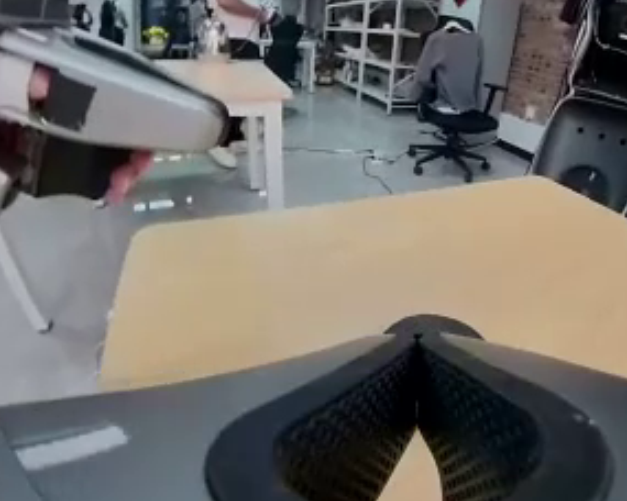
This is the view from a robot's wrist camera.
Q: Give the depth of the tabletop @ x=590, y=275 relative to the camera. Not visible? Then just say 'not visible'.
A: 0.9 feet
